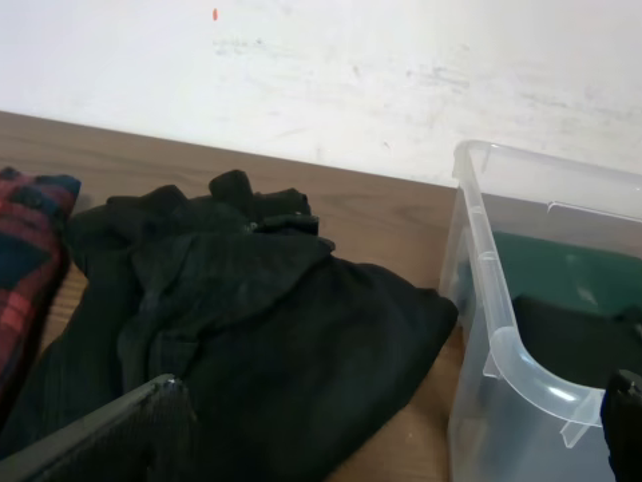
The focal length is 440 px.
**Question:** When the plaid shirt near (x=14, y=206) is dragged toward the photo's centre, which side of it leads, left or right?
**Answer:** Right

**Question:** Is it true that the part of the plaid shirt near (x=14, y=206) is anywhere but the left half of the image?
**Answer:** No

